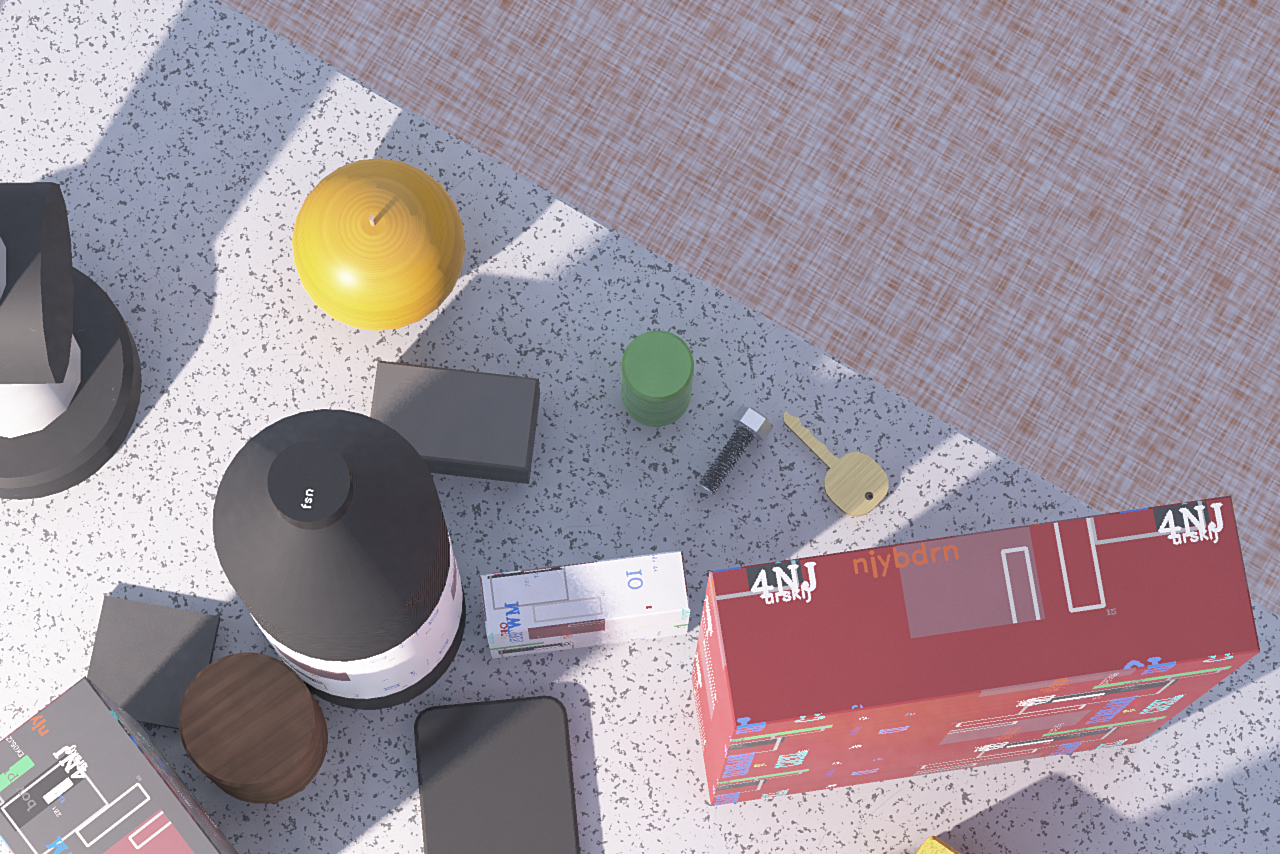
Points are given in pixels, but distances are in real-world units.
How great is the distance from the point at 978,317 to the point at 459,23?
0.43 metres

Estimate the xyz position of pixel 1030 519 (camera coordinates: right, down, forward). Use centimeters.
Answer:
(17.8, 4.2, 153.3)

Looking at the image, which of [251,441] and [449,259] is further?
[449,259]

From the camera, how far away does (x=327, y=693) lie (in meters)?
1.48

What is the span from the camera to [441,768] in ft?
4.92

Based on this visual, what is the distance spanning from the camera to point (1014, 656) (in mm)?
1228

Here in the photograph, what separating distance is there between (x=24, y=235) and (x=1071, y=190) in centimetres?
119.4

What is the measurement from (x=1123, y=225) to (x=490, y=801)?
1.02 metres

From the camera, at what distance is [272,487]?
1217mm

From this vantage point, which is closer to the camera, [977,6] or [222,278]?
[222,278]

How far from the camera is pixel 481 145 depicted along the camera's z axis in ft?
7.82

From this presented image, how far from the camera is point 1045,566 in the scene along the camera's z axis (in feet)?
4.05

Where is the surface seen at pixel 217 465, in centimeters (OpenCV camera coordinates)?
(-19.3, 1.8, 153.5)

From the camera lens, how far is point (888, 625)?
4.035ft

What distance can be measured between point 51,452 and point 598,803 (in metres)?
0.29

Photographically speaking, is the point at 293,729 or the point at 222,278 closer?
the point at 293,729

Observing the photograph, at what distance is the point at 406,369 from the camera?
1511 mm
